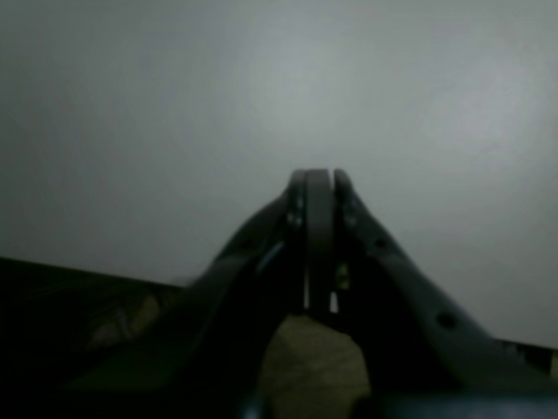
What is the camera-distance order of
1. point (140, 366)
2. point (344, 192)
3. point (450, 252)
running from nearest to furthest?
point (140, 366) → point (344, 192) → point (450, 252)

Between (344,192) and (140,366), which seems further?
(344,192)

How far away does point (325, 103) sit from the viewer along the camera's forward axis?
0.15 meters

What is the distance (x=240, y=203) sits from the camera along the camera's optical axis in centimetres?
16.3

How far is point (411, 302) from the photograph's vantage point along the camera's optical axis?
0.208 feet

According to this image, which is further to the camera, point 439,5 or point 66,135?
point 66,135

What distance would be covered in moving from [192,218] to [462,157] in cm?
12.7

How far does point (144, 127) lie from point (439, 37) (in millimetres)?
145

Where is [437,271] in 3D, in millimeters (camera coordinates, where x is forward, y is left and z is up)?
(139, -68, -27)

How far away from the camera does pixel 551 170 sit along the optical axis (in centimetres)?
12.5

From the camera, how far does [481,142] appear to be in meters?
0.13

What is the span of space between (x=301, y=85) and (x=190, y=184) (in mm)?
71

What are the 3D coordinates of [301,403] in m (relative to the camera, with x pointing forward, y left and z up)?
(0.897, -0.062, -0.515)

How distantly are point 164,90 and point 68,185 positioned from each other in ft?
0.24

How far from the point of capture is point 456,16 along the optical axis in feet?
0.44

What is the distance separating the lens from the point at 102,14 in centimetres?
18.6

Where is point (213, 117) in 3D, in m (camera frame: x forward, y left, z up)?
(0.167, 0.031, 0.044)

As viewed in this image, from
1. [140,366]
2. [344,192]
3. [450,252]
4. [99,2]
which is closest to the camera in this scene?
[140,366]

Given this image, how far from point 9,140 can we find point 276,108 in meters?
0.16

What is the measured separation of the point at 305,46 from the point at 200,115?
0.06 metres

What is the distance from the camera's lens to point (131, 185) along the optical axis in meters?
0.18

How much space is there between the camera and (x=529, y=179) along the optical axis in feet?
0.42

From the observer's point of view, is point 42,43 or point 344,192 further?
point 42,43
